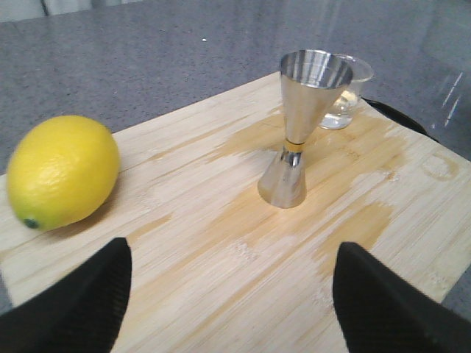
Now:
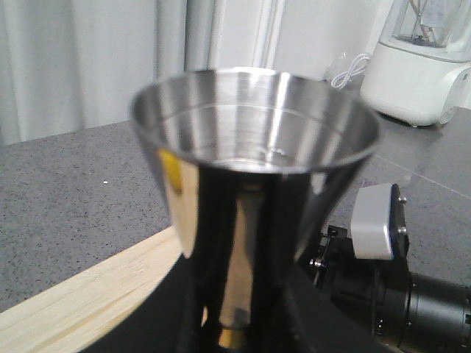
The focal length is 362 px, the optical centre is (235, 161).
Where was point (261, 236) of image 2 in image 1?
moved
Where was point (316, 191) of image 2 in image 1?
moved
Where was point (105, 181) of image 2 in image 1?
[204, 39]
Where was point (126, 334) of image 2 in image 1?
on the gripper
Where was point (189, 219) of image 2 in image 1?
moved
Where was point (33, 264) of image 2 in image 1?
[159, 95]
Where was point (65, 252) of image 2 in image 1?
[182, 89]
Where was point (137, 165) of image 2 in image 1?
[230, 28]
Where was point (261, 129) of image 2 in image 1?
moved
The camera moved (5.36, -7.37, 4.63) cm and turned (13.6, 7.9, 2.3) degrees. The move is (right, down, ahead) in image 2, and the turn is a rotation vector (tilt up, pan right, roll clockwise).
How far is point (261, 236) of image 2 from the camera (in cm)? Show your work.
In image 1: it moved, so can't triangulate
Depth ≈ 6.4 cm
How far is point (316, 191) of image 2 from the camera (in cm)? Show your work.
In image 1: it moved, so can't triangulate
Depth ≈ 6.0 cm
